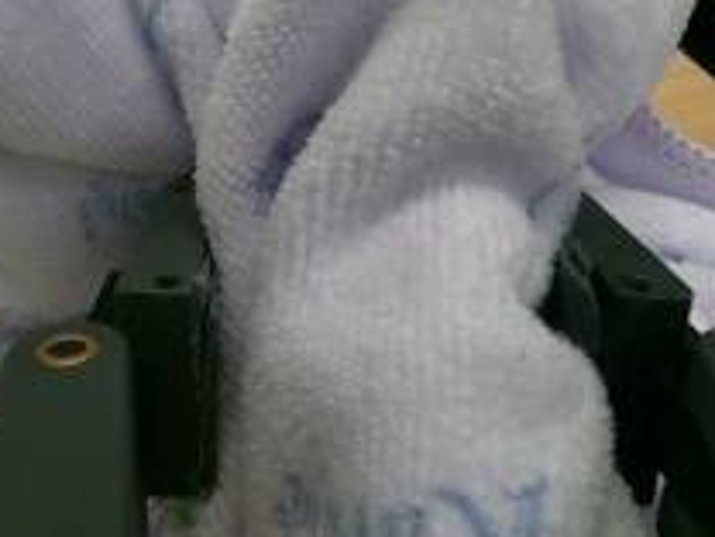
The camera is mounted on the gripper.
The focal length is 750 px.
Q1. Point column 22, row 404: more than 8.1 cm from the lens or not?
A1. no

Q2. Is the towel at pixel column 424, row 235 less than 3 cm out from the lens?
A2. no

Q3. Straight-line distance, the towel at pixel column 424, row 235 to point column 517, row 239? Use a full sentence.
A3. The vector from the towel at pixel column 424, row 235 to point column 517, row 239 has a length of 1.0 cm.

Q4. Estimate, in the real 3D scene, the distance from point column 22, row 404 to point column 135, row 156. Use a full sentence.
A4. From point column 22, row 404 to point column 135, row 156 it is 3.9 cm.

